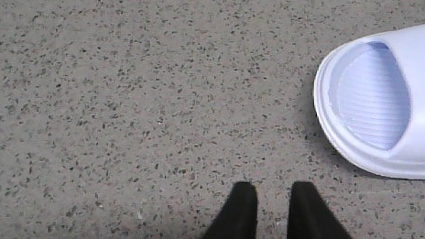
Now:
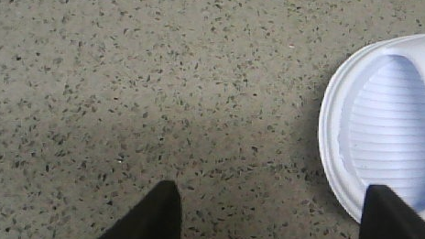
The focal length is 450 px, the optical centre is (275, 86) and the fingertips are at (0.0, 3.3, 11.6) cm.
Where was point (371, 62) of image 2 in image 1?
[354, 47]
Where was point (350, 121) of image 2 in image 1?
[338, 86]
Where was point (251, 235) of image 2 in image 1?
[261, 177]
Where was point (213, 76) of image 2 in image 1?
[232, 64]
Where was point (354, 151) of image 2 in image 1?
[341, 107]
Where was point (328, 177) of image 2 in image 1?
[321, 122]
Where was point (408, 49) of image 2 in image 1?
[383, 37]
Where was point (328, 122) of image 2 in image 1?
[321, 85]
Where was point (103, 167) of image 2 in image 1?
[147, 126]
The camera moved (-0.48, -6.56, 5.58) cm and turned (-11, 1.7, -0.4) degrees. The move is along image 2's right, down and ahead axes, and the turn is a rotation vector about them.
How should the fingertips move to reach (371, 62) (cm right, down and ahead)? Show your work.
Match in image 1: (354, 47)
Lens distortion: small
Without the rotation = (354, 47) rotated by (11, -1.7, 0.4) degrees = (343, -42)
Parallax in y = -42 - 62 = -104 px
Pixels from centre = -42 - 86 = -128 px
Depth = (focal length · move down - pixels from centre · move ahead) / parallax = (450 · (-6.56) - (-128) · 5.58) / (-104) = (-2952 - (-714.24)) / (-104) = -2237.76 / (-104) = 21.5 cm
Right of the camera = (x - centre x) · depth / focal length = (371 - 275) · 21.5 / 450 = 4.6 cm
Down from the camera = (y - centre y) · depth / focal length = (62 - 86) · 21.5 / 450 = -1.1 cm
Offset = (right, down, depth) - fingertips = (4.6, -1.1, 21.5) - (0.0, 3.3, 11.6) = (4.6, -4.4, 9.9) cm
Is that point where the fingertips would close? no
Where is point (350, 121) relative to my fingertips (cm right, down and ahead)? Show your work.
Match in image 1: (338, 86)
Lens distortion: small
Without the rotation = (338, 86) rotated by (11, -1.7, 0.4) degrees = (326, -1)
Parallax in y = -1 - 121 = -122 px
Pixels from centre = -1 - 86 = -87 px
Depth = (focal length · move down - pixels from centre · move ahead) / parallax = (450 · (-6.56) - (-87) · 5.58) / (-122) = (-2952 - (-485.46)) / (-122) = -2466.54 / (-122) = 20.2 cm
Right of the camera = (x - centre x) · depth / focal length = (350 - 275) · 20.2 / 450 = 3.4 cm
Down from the camera = (y - centre y) · depth / focal length = (121 - 86) · 20.2 / 450 = 1.6 cm
Offset = (right, down, depth) - fingertips = (3.4, 1.6, 20.2) - (0.0, 3.3, 11.6) = (3.4, -1.7, 8.6) cm
Is that point where the fingertips would close? no
